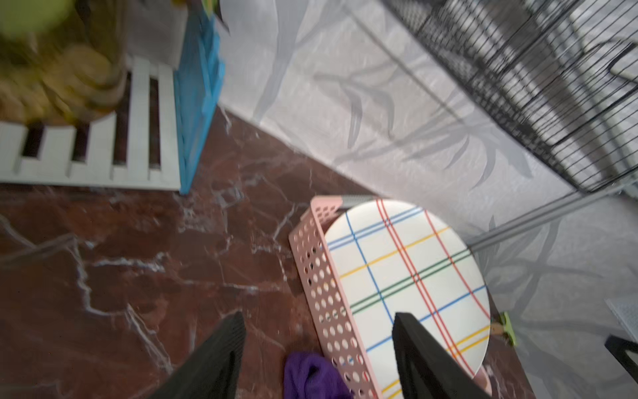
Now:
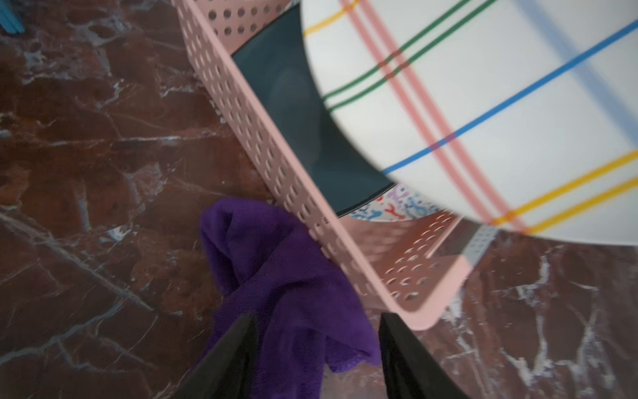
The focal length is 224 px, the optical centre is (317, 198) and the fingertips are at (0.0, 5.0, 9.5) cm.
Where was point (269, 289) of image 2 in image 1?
out of view
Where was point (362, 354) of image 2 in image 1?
out of view
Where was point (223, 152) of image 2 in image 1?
[281, 306]
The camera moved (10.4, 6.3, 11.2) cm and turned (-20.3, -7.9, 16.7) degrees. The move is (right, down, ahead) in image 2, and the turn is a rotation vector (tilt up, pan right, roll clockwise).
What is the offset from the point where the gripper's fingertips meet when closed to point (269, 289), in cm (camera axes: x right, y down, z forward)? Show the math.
Same point in image 1: out of view, so can't triangulate
Depth ≈ 14.7 cm
Right of the camera ≈ -3.1 cm
Down from the camera ≈ 5.6 cm
Offset = (right, down, depth) - fingertips = (-3.1, 5.6, 14.7) - (0.0, 5.0, 9.5) = (-3.1, 0.6, 5.2) cm
Between the fingers? no
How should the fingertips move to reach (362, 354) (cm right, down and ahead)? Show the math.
Same point in image 1: out of view, so can't triangulate
Depth ≈ 15.5 cm
Right of the camera ≈ 3.1 cm
Down from the camera ≈ 10.2 cm
Offset = (right, down, depth) - fingertips = (3.1, 10.2, 15.5) - (0.0, 5.0, 9.5) = (3.1, 5.2, 6.0) cm
Between the fingers? no
